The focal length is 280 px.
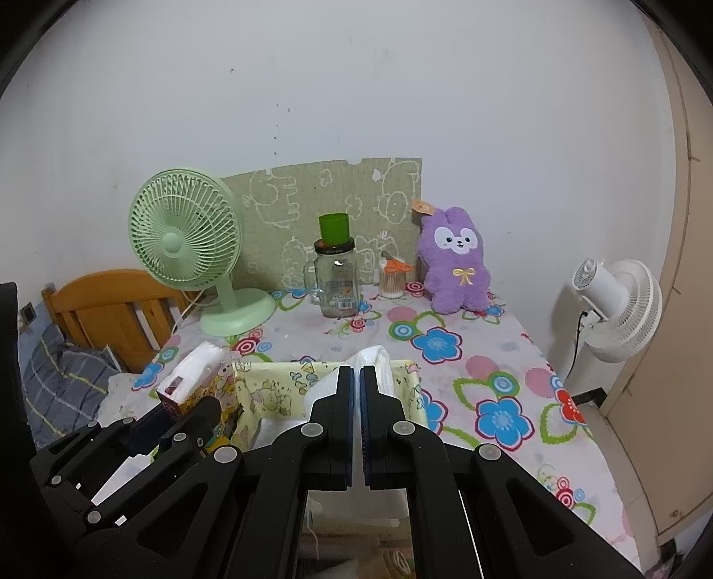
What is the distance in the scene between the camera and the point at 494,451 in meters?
0.064

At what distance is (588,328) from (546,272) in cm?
19.8

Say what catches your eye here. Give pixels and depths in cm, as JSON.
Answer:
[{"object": "flowery tablecloth", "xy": [490, 392], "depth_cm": 32.4}, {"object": "purple plush bunny", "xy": [455, 258], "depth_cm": 48.1}]

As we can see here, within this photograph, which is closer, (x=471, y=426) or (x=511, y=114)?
(x=471, y=426)

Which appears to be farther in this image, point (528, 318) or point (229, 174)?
point (528, 318)

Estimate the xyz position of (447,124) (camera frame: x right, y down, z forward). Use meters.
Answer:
(0.193, -0.376, 0.457)

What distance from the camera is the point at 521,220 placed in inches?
21.85

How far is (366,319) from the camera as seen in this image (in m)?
0.505

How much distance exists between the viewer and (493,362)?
0.372 meters

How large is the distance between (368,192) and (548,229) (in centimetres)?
47.3

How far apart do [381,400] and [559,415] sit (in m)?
0.329

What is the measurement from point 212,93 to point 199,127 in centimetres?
8.4

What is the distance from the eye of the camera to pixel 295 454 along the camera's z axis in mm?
66

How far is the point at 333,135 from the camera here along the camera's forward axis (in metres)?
0.477

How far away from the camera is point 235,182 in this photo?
1.703 ft

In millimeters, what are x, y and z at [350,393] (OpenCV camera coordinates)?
(-1, 34, 102)

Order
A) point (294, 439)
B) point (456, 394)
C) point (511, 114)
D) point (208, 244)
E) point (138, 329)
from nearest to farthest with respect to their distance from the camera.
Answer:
point (294, 439)
point (456, 394)
point (208, 244)
point (511, 114)
point (138, 329)

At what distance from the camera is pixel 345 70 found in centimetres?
40.0
